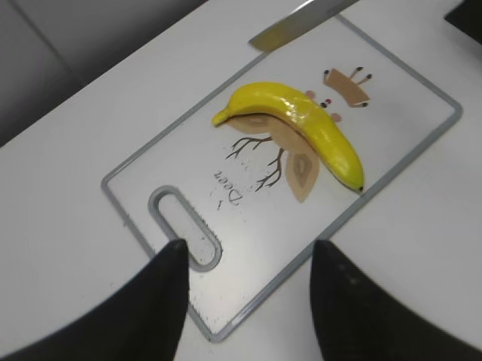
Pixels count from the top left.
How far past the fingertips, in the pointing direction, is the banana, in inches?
11.8
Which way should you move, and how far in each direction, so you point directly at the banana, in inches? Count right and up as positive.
[1.3, 0.2]
